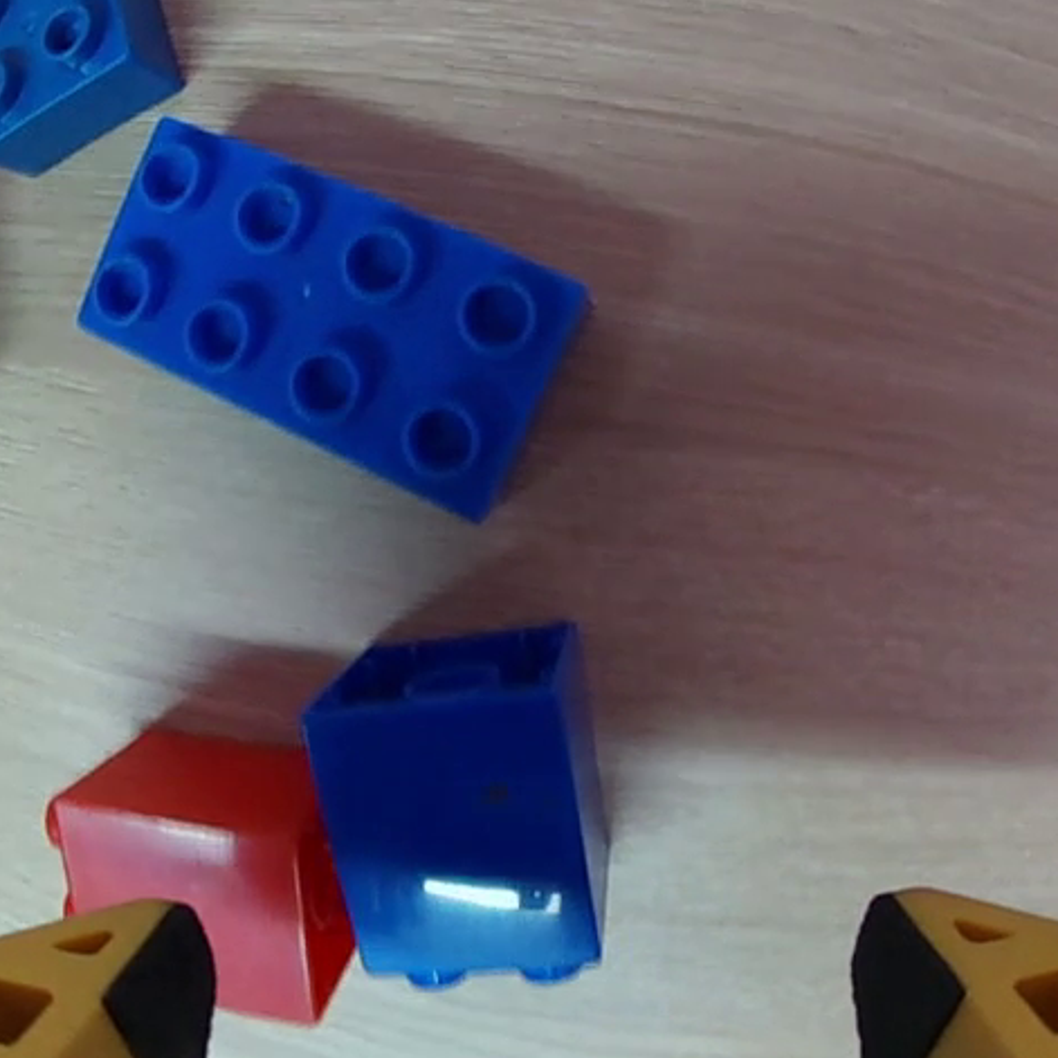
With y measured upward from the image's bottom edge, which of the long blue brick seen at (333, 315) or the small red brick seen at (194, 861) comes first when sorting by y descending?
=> The long blue brick
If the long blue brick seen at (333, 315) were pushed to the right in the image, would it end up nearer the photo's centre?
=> Yes
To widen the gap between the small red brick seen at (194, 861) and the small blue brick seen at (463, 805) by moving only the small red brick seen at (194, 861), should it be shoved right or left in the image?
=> Left
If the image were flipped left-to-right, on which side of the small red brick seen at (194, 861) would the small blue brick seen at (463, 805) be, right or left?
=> Left
